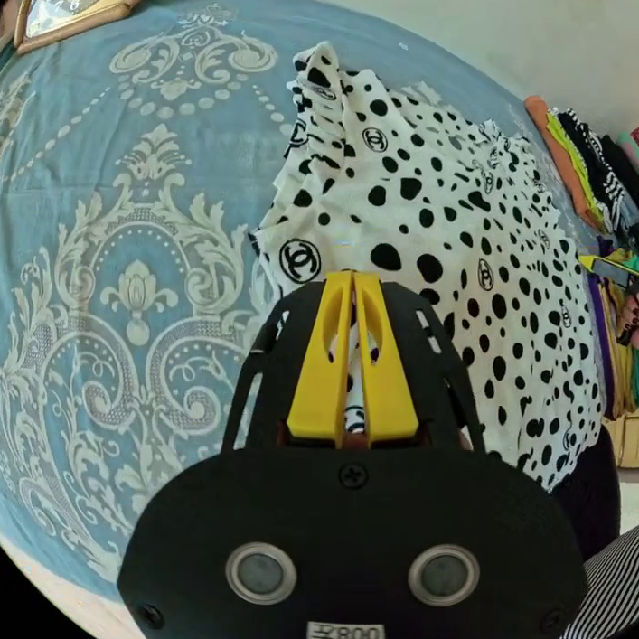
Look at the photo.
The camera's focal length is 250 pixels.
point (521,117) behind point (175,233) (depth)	24 centimetres.
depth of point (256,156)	20 centimetres.
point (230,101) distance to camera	20 centimetres.
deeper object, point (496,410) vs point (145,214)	Point (496,410).
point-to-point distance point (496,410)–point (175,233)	35 centimetres.
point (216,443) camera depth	17 centimetres.
